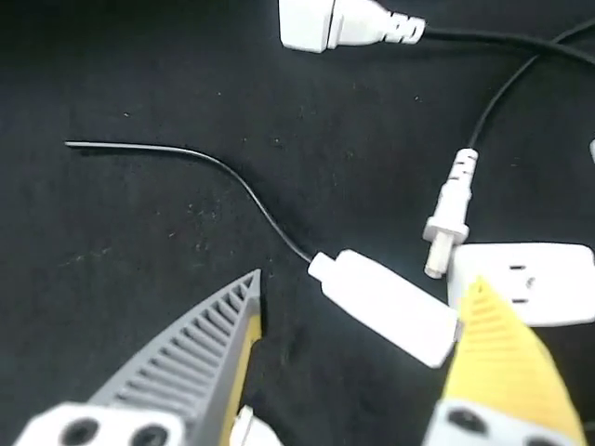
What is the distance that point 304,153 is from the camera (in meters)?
0.18

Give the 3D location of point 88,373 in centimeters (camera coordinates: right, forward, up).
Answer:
(-8.5, 18.1, -6.7)

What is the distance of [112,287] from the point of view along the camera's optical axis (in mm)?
184

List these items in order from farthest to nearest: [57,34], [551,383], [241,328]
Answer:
1. [57,34]
2. [241,328]
3. [551,383]

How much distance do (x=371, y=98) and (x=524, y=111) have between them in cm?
6.4

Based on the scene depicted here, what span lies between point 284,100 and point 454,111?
0.240 feet

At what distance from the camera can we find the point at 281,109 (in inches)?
7.37

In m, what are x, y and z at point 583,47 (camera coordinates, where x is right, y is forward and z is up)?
(0.127, 0.181, 0.073)

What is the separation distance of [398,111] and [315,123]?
0.04 meters

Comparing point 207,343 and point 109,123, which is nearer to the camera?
point 207,343

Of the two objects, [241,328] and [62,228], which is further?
[62,228]

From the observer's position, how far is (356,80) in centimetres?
18.6

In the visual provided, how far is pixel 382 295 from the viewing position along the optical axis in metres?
0.15

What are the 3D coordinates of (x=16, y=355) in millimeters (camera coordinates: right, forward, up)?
(-118, 184, -60)

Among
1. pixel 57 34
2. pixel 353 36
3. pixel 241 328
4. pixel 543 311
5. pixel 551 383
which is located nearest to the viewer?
pixel 551 383

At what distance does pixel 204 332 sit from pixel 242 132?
10.8 centimetres

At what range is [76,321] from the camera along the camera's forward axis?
183 millimetres

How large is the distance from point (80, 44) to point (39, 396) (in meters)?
0.16

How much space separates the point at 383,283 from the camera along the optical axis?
150mm

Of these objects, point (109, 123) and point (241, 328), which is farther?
point (109, 123)

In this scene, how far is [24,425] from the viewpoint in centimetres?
18.1

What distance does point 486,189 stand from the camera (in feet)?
0.58
